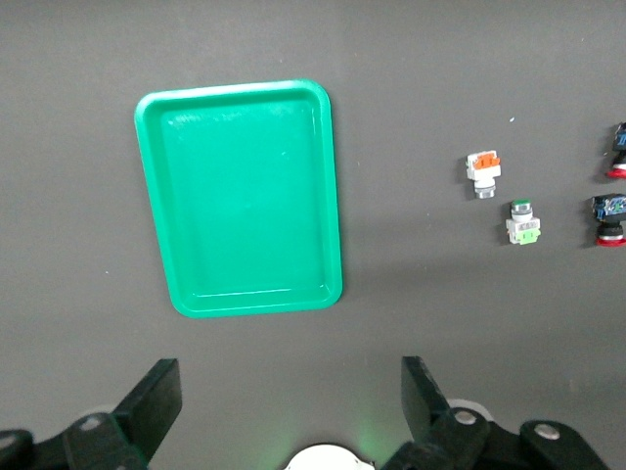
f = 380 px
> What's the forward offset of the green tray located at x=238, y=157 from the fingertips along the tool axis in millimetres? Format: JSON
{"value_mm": 397}
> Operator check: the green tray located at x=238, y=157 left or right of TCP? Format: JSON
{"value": "left"}
